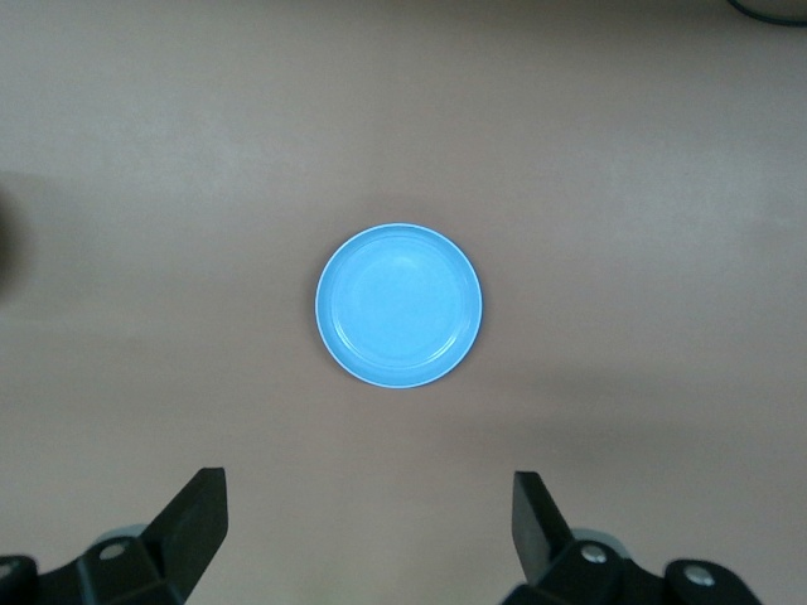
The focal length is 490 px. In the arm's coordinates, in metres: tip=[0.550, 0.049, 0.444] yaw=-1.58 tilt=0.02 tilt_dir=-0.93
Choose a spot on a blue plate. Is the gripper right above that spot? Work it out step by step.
Blue plate: pixel (399, 293)
Spot straight below the gripper: (390, 315)
Error right in the image ≈ 0.011 m
Error up in the image ≈ 0.027 m
Image right, in the arm's axes = (cos(yaw), sin(yaw)) = (cos(-1.58), sin(-1.58)) = (-0.009, -1.000)
Image up, in the arm's axes = (-sin(yaw), cos(yaw)) = (1.000, -0.009)
Move = error right * image right + error up * image up = 0.011 * (-0.009, -1.000) + 0.027 * (1.000, -0.009) = (0.027, -0.011) m
Target = tip + move = (0.550, 0.049) + (0.027, -0.011) = (0.577, 0.038) m
Length of the move = sqrt(0.027^2 + (-0.011)^2) = 0.029 m
Lined up (within 0.02 m)? 0.029 >= 0.02, so no
